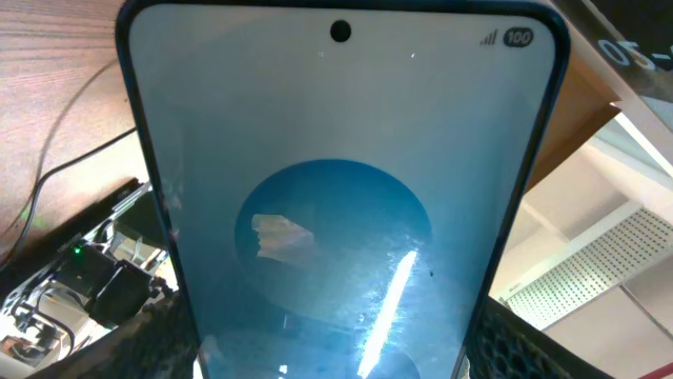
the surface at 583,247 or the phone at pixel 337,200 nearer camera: phone at pixel 337,200
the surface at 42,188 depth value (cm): 36.9
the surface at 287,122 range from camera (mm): 64
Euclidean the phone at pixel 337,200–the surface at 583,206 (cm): 312.3
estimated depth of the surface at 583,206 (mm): 2569
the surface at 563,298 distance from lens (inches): 100.0
